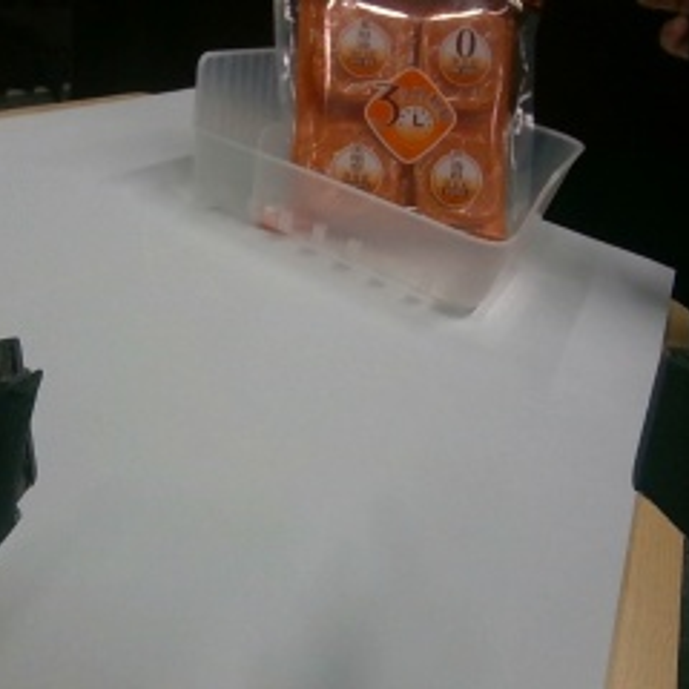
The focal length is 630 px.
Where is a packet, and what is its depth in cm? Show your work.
Location: (409, 70)
Edge pixels: (294, 120), (529, 120)
Span in pixels = 529 - 294 = 235 px
Real span ~ 15.0 cm
Distance = focal length * real span / span in pixels = 630 * 15.0 / 235 = 40.2 cm
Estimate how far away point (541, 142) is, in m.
0.421
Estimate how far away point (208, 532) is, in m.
0.214
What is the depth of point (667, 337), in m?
0.430
